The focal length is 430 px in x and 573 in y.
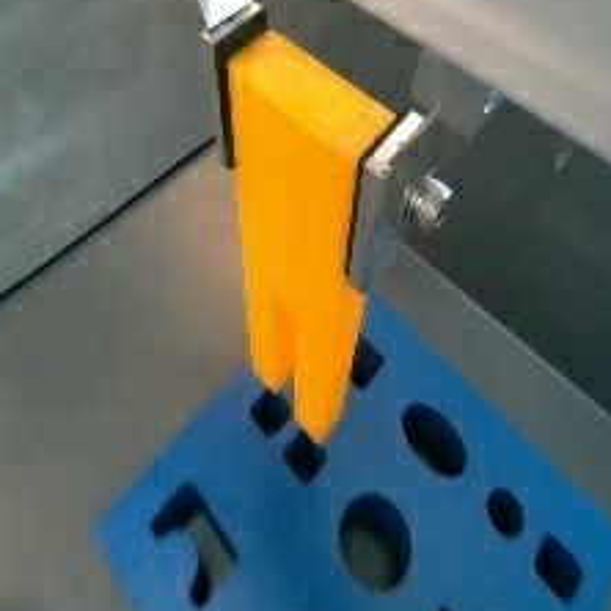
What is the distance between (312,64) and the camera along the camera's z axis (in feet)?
0.412

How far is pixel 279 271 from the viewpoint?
16.3 cm

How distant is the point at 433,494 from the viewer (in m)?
0.273

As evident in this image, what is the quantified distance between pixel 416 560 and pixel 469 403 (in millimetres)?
91

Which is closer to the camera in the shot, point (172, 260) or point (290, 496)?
point (290, 496)

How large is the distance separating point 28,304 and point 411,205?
1.276ft

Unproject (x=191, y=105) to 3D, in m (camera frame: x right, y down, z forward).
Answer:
(-0.133, -0.175, 0.488)

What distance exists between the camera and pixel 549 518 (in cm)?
27.1

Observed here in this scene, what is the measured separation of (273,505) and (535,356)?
0.255 metres

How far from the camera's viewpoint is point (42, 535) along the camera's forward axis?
0.291m

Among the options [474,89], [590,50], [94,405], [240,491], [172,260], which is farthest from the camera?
[172,260]

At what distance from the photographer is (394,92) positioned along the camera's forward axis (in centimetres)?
43.6

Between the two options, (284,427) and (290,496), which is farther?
(284,427)

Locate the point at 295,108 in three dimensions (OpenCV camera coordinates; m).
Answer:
(-0.003, -0.041, 0.117)

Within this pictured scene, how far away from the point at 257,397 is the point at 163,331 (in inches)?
4.93

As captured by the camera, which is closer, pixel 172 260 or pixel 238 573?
pixel 238 573

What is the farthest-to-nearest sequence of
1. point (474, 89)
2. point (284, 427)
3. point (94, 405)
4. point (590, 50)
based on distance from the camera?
point (94, 405) > point (284, 427) > point (474, 89) > point (590, 50)

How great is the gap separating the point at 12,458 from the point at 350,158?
332 mm

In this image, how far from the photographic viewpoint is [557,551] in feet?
0.884

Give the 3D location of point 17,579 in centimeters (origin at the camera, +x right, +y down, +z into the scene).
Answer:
(-19.3, 13.8, 27.8)

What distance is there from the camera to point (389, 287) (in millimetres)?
410

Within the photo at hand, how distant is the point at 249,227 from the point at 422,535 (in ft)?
0.600

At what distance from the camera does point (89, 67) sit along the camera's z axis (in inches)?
16.79
